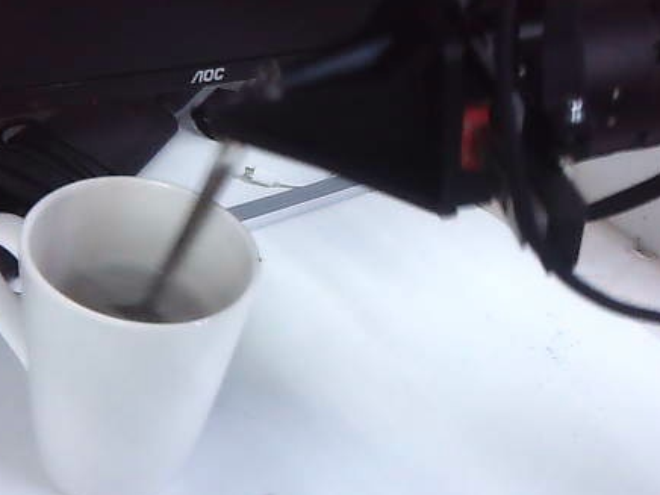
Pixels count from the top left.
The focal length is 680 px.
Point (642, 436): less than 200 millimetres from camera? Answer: nope
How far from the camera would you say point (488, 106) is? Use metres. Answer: Roughly 0.200 metres from the viewpoint.
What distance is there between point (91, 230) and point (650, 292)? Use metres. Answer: My estimate is 0.570 metres.
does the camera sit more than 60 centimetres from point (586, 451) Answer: nope
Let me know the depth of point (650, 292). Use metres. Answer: The camera is 0.670 metres from point (650, 292).
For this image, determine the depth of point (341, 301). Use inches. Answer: That's 17.4 inches.
